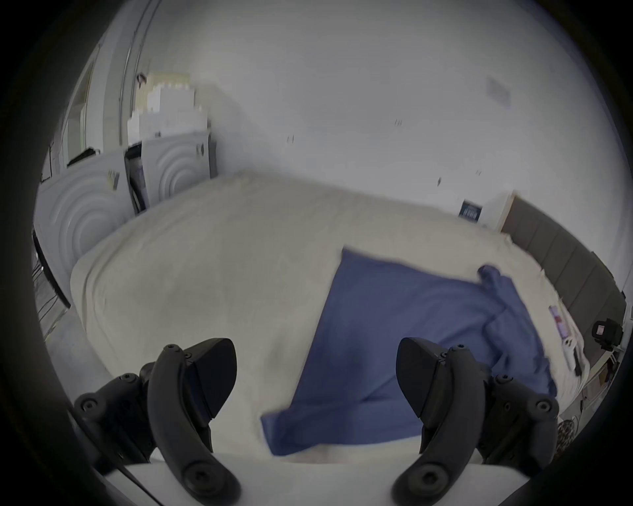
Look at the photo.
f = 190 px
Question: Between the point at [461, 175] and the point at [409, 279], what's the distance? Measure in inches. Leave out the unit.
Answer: 39.7

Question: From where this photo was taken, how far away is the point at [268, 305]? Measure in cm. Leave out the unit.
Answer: 32.4

